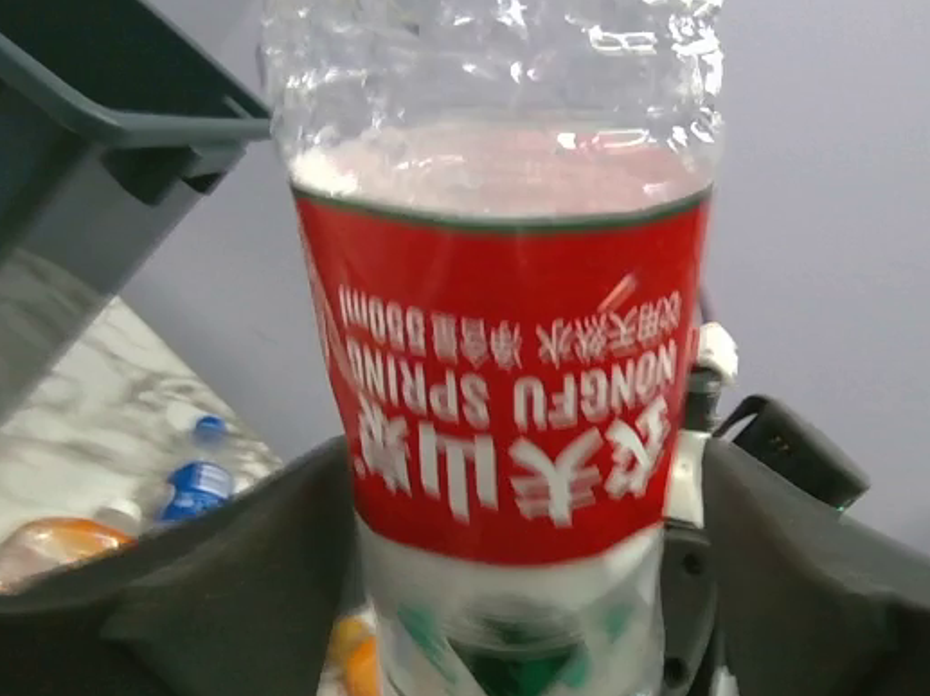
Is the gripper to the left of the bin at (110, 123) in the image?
no
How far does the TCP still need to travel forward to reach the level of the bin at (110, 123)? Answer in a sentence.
The forward offset of the bin at (110, 123) from the gripper's fingertips along the tool axis is 20 cm.
